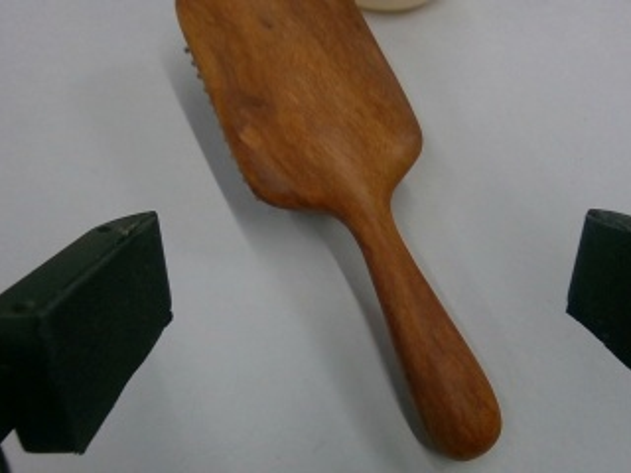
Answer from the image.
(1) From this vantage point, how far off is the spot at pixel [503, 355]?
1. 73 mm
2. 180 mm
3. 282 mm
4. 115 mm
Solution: 2
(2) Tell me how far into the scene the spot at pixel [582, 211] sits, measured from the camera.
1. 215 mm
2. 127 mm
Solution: 1
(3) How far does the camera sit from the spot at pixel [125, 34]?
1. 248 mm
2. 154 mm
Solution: 1
